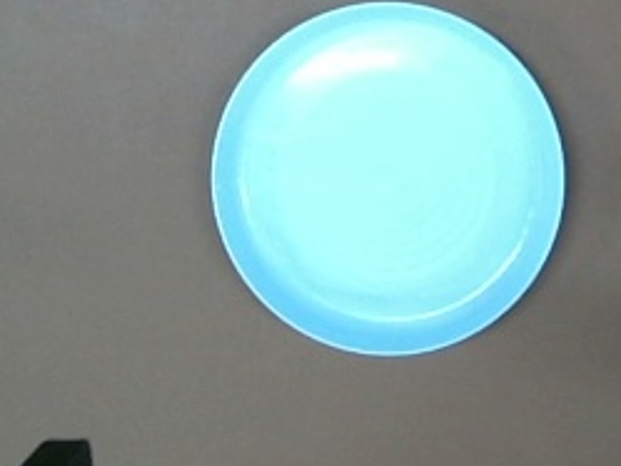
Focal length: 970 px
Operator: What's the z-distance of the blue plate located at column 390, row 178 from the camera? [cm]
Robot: It's about 52.0 cm away.
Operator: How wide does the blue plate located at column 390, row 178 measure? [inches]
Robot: Approximately 7.4 in.
